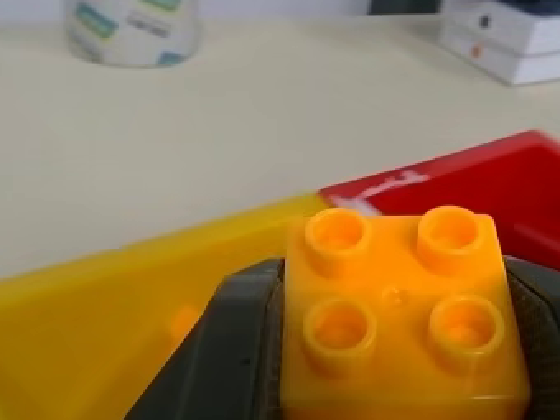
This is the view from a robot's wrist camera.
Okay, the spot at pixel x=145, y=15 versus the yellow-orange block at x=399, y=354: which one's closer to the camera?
yellow-orange block at x=399, y=354
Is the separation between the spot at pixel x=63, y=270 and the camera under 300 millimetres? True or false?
true
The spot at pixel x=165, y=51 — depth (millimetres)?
459
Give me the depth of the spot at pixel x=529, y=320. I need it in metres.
0.078
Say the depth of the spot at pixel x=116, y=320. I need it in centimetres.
17.9
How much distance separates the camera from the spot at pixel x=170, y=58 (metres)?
0.464
